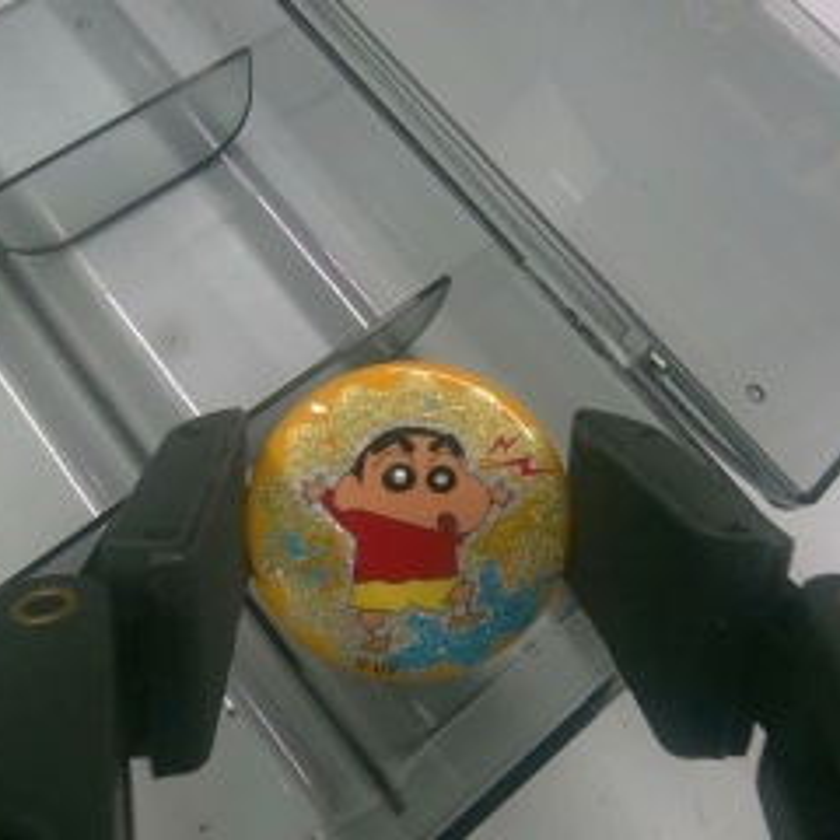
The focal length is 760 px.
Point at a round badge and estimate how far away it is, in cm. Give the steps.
Pixel: (411, 519)
Opposite edges: (250, 519), (568, 519)
Size in pixels = 568 − 250 = 318 px
Real size ≈ 3.6 cm
Distance from the camera = focal length × real size ÷ size in pixels = 760 × 3.6 ÷ 318 = 8.6 cm
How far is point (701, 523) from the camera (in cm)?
6.7
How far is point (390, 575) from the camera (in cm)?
8.4
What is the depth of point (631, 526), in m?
0.077
